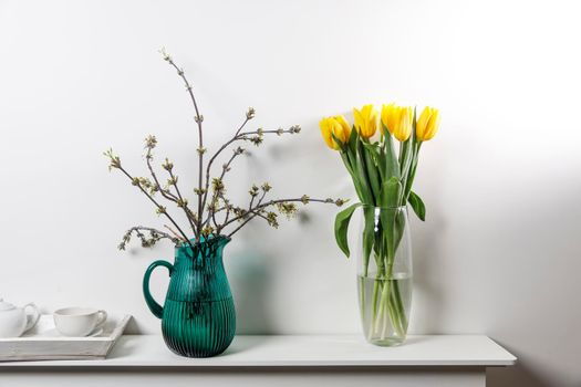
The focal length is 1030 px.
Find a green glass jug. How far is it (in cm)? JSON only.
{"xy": [196, 300], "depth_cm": 183.8}
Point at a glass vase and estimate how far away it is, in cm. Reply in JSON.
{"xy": [384, 274], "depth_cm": 190.3}
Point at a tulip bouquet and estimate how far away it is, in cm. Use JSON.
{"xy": [380, 196], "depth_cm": 190.1}
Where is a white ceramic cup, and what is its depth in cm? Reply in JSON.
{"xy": [79, 321], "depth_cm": 188.5}
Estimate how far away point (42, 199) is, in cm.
199.0
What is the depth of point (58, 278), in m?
1.997
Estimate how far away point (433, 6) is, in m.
1.980
